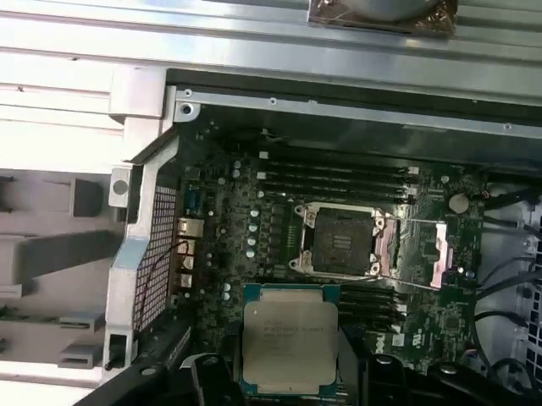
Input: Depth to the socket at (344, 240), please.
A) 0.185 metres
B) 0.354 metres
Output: B
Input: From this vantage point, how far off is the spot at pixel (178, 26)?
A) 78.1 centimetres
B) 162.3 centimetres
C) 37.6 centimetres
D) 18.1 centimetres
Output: C
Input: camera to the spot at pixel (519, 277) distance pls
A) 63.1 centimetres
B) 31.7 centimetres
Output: B
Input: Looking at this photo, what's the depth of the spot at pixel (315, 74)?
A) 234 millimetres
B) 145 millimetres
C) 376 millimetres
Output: C
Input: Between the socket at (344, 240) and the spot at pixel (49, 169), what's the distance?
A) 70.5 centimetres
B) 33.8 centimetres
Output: B
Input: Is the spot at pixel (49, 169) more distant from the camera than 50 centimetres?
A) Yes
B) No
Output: B
